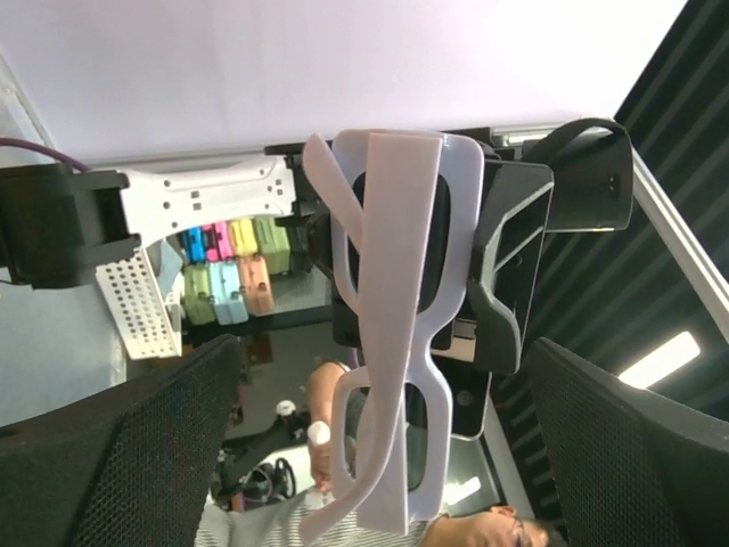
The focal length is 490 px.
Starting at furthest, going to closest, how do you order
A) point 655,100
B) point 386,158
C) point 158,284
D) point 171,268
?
point 655,100, point 171,268, point 158,284, point 386,158

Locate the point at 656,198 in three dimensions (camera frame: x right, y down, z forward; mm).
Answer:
(478, -122, 782)

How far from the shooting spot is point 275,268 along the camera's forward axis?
4458 millimetres

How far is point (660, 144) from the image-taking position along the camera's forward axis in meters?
2.574

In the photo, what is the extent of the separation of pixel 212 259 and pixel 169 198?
3.949 m

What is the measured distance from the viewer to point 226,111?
0.697 m

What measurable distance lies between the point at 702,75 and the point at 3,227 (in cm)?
289.3

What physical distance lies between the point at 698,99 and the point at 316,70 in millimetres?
2469

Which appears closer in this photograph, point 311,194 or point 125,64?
point 311,194

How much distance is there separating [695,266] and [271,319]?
4023mm

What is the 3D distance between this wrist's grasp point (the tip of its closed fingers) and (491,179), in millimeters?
80

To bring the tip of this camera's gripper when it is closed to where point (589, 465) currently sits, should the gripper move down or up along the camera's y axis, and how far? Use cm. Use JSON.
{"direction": "down", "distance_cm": 2.0}

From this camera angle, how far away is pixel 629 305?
9.805 ft

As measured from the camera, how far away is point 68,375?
619 mm

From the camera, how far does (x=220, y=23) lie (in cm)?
59.3

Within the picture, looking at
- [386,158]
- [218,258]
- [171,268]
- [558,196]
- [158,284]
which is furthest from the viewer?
[218,258]

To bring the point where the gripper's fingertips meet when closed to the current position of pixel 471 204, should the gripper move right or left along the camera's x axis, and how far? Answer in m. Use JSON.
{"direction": "right", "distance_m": 0.027}

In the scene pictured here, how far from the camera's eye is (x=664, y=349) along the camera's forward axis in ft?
8.868

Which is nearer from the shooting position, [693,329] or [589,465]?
[589,465]

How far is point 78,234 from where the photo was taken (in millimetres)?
350

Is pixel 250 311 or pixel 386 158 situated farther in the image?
pixel 250 311

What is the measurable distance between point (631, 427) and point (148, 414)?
3.37 inches

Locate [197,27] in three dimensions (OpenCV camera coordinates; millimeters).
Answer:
(-198, -292, 592)

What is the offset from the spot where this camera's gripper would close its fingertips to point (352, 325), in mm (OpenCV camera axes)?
(-11, 6, 97)

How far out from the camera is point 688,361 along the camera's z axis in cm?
257.6

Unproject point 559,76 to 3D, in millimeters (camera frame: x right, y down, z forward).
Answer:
(316, -317, 782)

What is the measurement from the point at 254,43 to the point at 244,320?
3848 mm
